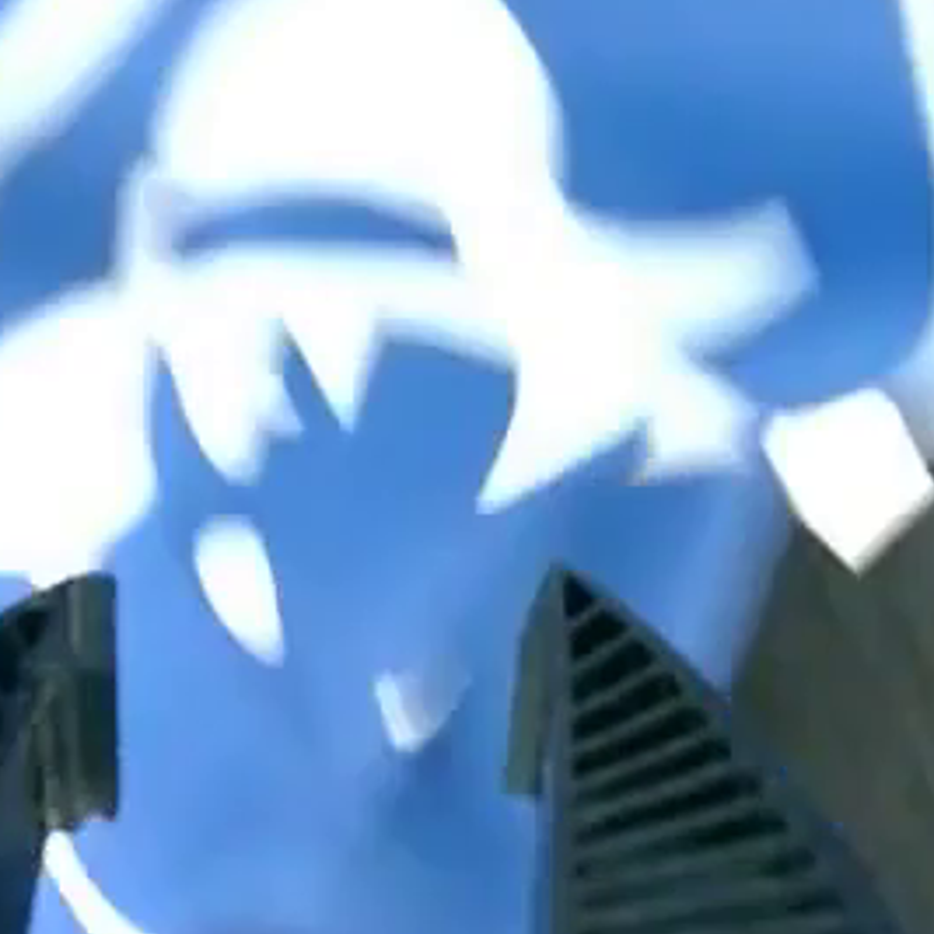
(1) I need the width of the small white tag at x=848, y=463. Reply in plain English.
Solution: A gripper closing on the small white tag at x=848, y=463 needs an opening of about 15 mm.
